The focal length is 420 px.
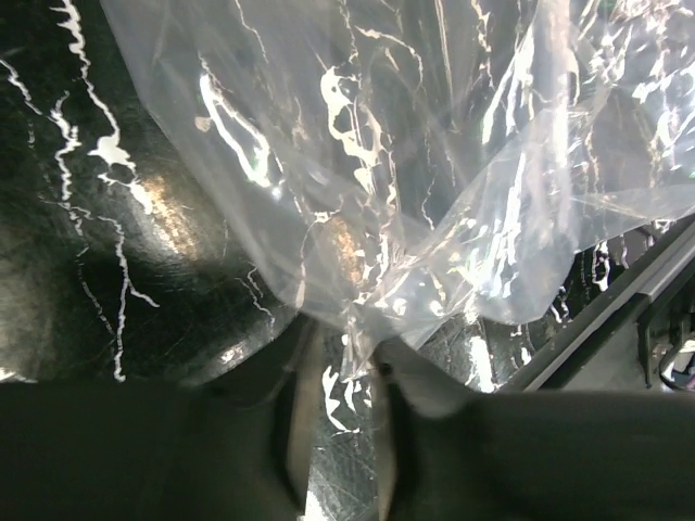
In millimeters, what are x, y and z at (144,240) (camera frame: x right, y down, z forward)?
(-68, -8, 140)

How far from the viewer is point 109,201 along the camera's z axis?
133 millimetres

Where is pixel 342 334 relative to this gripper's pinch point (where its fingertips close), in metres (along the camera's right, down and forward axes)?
(-0.001, 0.012, 0.038)

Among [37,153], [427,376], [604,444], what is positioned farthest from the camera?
[37,153]

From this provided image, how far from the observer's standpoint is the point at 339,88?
17.3cm

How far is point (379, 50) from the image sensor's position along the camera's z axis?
0.597 feet

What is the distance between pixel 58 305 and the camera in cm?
12.8

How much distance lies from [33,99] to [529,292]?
26.0cm

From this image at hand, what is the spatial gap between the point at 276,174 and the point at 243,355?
0.234 feet

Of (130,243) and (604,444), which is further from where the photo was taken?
(130,243)

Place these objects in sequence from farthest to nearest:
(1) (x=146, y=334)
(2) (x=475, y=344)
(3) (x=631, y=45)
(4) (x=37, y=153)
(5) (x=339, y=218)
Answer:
(3) (x=631, y=45) > (2) (x=475, y=344) > (5) (x=339, y=218) > (1) (x=146, y=334) > (4) (x=37, y=153)

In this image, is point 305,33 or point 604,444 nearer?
point 604,444

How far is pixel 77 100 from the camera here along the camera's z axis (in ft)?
0.41

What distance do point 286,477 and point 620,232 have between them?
0.33 metres

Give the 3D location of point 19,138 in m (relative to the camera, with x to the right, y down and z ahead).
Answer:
(-0.093, -0.036, 0.118)

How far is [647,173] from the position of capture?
326mm

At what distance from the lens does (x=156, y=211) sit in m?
0.14

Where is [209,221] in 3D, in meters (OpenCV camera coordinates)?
(-0.050, -0.015, 0.151)

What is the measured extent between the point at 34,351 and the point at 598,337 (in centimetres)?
36.2

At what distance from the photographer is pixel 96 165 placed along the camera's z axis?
0.13m

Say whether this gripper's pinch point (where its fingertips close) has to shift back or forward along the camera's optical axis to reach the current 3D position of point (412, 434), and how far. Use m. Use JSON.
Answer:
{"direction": "back", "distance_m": 0.090}

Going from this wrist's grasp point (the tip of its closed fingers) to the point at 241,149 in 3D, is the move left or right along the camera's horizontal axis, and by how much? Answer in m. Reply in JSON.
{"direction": "left", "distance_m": 0.037}

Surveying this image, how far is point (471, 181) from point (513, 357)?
0.392ft

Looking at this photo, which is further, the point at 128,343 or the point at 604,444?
the point at 128,343

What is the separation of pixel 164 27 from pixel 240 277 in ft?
0.28

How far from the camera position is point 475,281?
0.23 metres

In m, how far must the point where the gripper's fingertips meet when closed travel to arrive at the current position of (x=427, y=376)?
0.06
